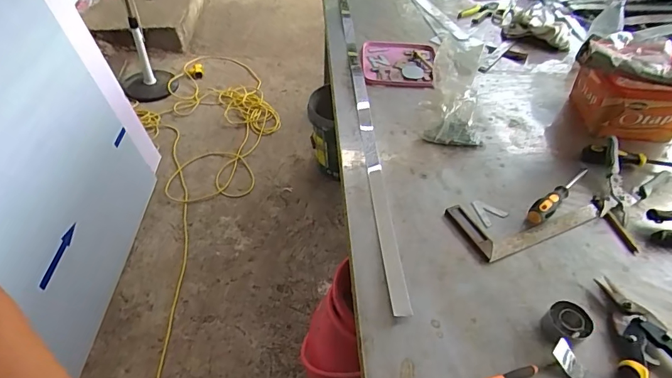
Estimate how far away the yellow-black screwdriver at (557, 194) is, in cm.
74.6
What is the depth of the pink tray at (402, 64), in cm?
105.8
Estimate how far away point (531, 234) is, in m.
0.71
